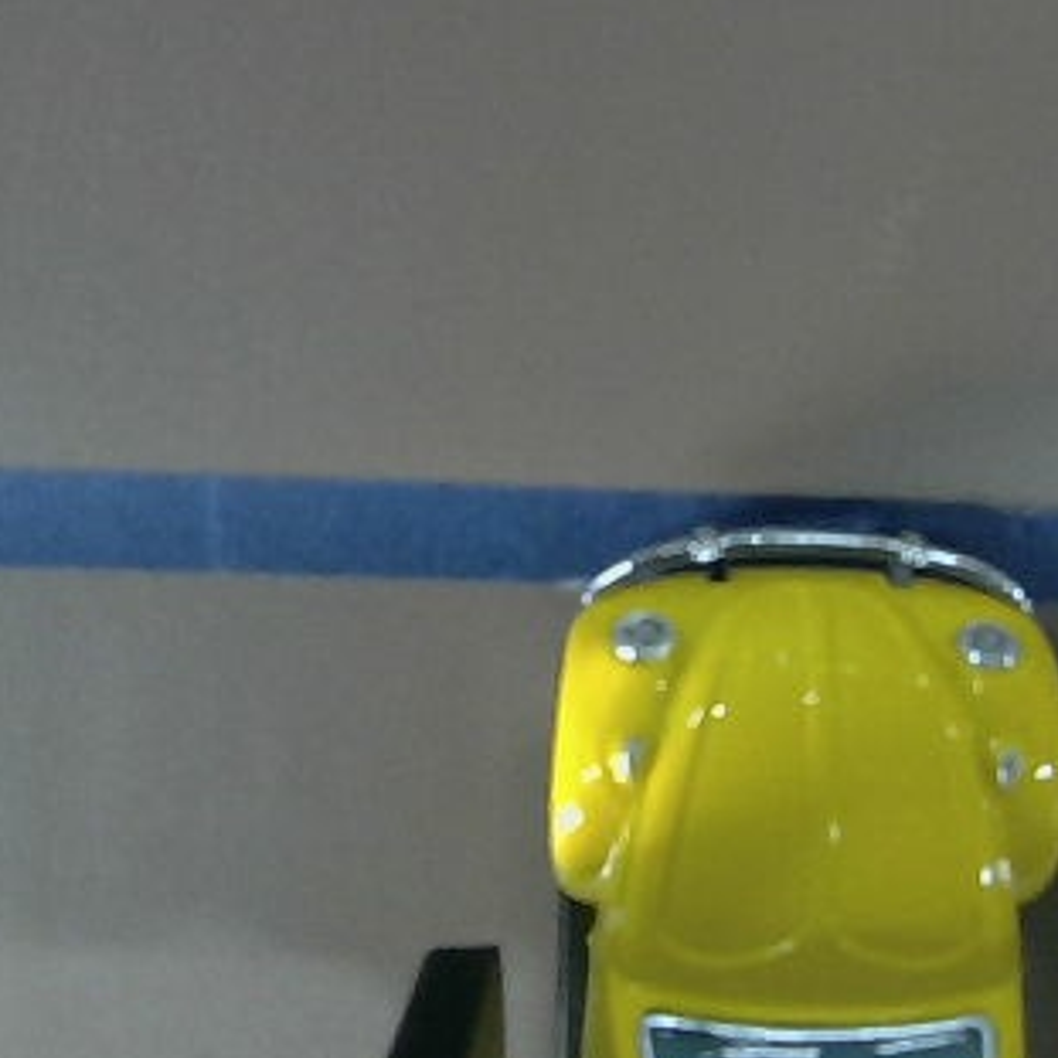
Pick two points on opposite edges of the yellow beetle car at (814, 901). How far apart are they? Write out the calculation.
Physical span: about 4.1 cm
Edges: (569, 901), (1025, 901)
Apparent span = 1025 - 569 = 456 px
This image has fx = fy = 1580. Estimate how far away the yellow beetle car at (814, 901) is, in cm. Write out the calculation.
Distance from the camera = focal length * physical span / apparent span = 1580 * 4.1 / 456 = 14.2 cm
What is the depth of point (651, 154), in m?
0.155
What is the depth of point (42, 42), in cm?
15.1
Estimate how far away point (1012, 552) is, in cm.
16.2
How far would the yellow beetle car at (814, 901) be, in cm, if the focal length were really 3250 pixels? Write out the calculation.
Distance from the camera = focal length * physical span / apparent span = 3250 * 4.1 / 456 = 29.2 cm
